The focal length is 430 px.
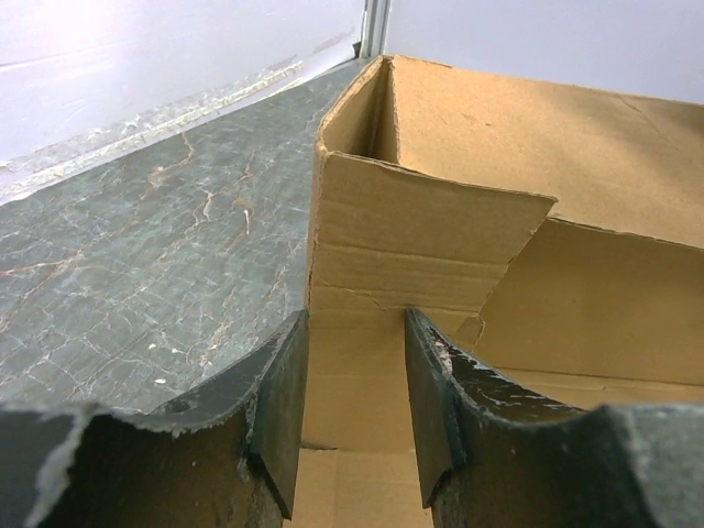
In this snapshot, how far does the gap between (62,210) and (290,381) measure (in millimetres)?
333

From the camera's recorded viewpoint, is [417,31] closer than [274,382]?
No

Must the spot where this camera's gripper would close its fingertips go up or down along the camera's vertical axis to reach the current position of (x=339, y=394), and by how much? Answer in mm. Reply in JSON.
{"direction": "down", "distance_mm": 35}

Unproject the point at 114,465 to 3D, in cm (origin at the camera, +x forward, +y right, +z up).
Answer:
(3.7, -2.1, -1.8)

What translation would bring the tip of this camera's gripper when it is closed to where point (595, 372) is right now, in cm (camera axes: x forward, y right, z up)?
(6.4, 12.1, -3.5)

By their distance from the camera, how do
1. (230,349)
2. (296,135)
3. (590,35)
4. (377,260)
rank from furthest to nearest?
(590,35) > (296,135) > (230,349) > (377,260)

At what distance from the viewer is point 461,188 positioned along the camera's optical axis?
108 millimetres

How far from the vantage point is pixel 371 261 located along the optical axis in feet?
0.412

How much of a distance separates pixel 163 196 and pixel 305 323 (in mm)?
293

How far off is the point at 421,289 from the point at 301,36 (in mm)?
581

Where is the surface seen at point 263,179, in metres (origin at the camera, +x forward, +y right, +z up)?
(0.408, -0.091, 0.079)

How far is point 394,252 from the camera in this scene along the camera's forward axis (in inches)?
4.86

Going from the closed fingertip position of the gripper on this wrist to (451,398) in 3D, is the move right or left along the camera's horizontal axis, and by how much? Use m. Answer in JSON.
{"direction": "right", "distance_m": 0.019}

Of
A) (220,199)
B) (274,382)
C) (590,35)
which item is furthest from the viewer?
(590,35)

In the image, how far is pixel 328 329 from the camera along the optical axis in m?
0.147

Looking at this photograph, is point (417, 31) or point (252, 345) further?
point (417, 31)

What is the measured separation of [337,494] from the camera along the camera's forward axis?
0.206m

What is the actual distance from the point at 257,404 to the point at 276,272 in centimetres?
24.8

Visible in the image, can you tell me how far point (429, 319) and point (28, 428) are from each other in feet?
0.372

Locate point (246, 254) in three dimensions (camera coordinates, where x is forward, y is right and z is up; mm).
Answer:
(329, -86, 7)

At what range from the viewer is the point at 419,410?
0.343 feet

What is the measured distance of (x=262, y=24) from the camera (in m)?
0.525

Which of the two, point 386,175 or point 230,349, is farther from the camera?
point 230,349

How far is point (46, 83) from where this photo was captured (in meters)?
0.342

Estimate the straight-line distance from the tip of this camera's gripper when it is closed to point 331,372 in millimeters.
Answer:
29

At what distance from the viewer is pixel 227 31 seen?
481 millimetres

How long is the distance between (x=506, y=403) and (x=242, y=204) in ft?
1.108
